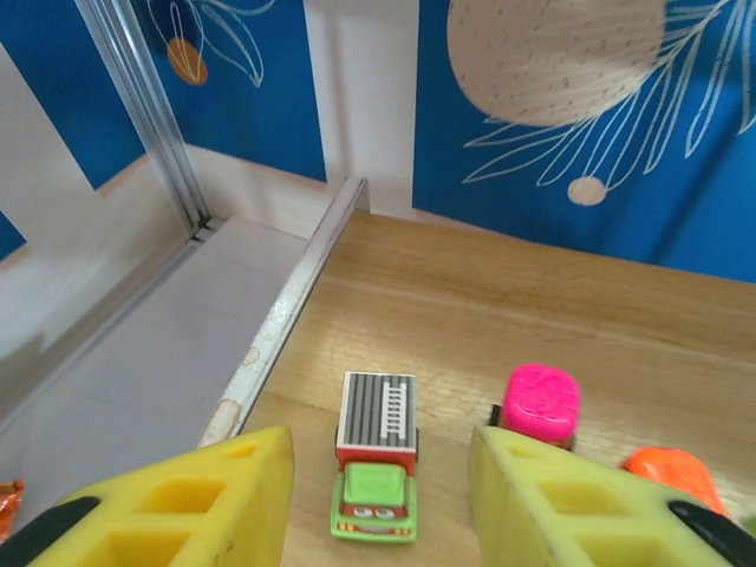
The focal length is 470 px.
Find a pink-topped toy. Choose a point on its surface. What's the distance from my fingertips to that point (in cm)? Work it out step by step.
Where the fingertips would meet: pixel (382, 449), depth ≈ 9.4 cm
Pink-topped toy: pixel (541, 396), depth ≈ 16.3 cm
Forward = object depth − fingertip depth = 16.3 − 9.4 = 6.9 cm
Right of the fingertips ≈ 5.7 cm
Down from the fingertips ≈ 0.6 cm
Total distance = √(forward² + right² + down²) = √(6.9² + 5.7² + 0.6²) = 9.0 cm
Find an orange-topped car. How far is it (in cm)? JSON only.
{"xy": [673, 467], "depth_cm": 14.3}
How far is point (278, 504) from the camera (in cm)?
8.2
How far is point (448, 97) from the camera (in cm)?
46.0
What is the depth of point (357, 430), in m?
0.15
